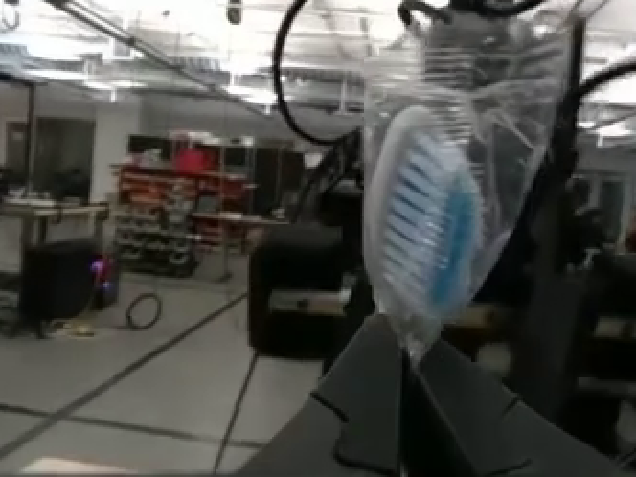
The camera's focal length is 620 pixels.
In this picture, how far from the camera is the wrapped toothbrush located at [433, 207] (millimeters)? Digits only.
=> 92
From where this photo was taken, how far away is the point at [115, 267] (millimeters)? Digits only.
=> 5176
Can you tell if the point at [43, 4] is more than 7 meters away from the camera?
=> No
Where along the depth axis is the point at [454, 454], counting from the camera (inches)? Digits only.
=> 2.7
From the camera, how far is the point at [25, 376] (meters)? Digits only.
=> 3.501
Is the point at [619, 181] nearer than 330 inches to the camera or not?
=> Yes
